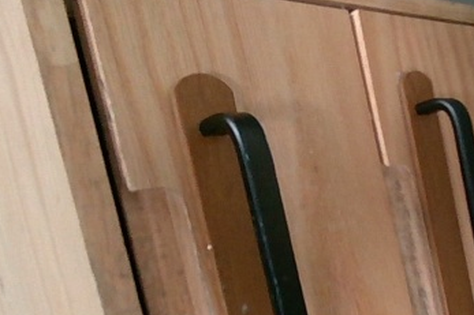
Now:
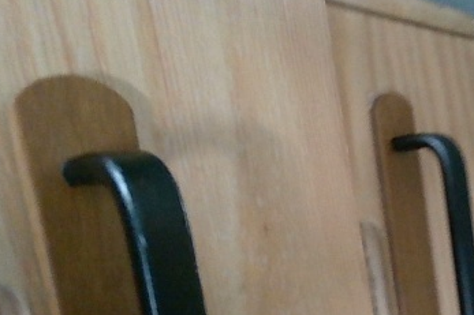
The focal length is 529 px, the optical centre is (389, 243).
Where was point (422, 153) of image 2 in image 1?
[440, 115]
